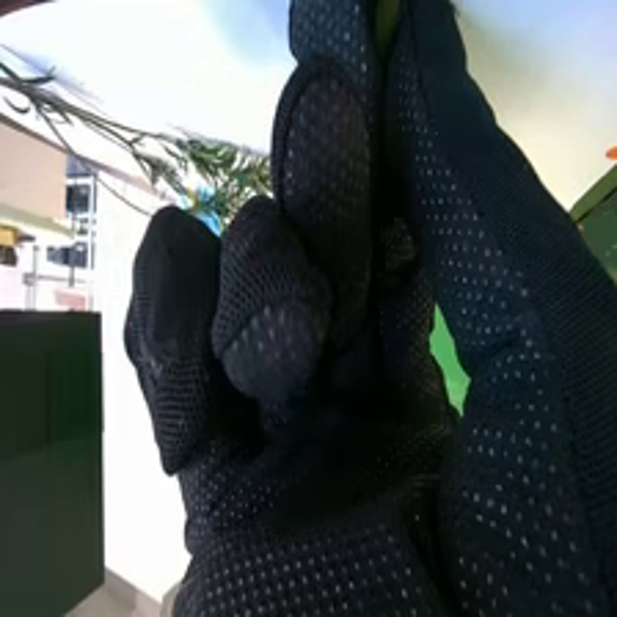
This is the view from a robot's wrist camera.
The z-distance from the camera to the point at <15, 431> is 0.57 metres.
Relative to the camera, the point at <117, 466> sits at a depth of 3.09 metres.
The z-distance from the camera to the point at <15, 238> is 0.52 metres.
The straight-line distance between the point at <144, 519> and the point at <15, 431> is 2.88 metres.
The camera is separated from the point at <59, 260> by 4.25 metres.
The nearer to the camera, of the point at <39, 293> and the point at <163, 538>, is the point at <163, 538>.
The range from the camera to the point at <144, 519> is 3.03 metres.
